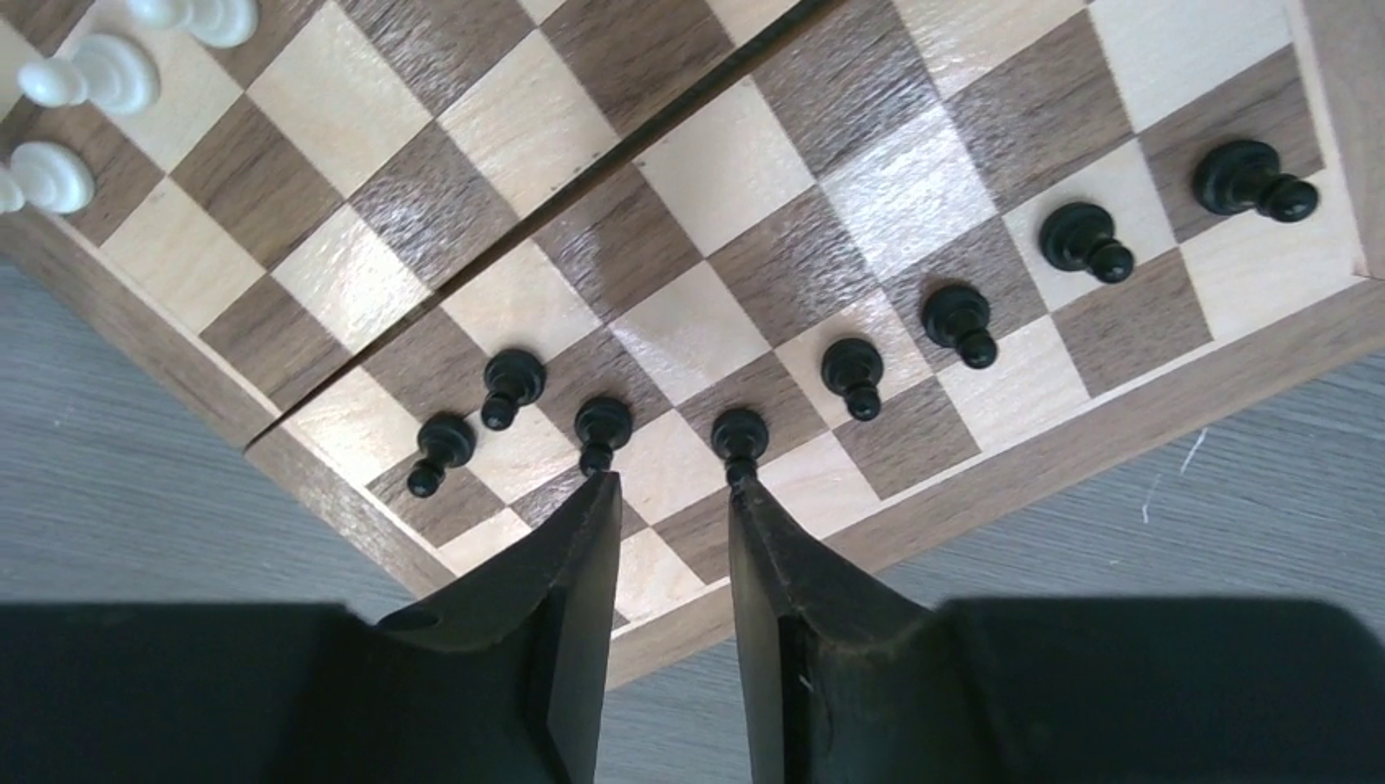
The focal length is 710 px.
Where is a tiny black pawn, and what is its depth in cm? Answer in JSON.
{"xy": [516, 376], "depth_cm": 17.8}
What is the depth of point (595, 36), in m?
0.144
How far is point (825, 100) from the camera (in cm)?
14.9
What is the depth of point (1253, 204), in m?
0.144
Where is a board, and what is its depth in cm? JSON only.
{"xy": [863, 178], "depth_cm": 15.7}
